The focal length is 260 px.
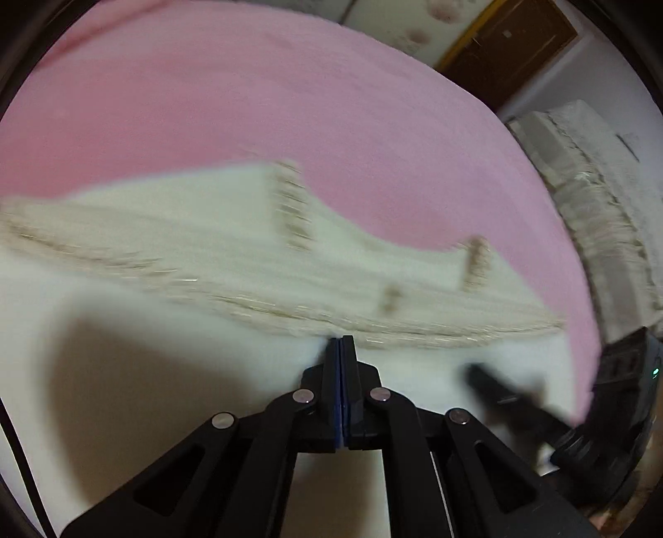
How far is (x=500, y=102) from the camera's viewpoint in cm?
174.3

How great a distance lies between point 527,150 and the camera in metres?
1.111

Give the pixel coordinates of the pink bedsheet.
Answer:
[249, 104]

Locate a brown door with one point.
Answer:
[510, 54]

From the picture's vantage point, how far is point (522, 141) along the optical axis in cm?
114.6

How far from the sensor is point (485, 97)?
175.7cm

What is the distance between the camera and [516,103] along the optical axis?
157.3 centimetres

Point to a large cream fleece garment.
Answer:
(174, 315)
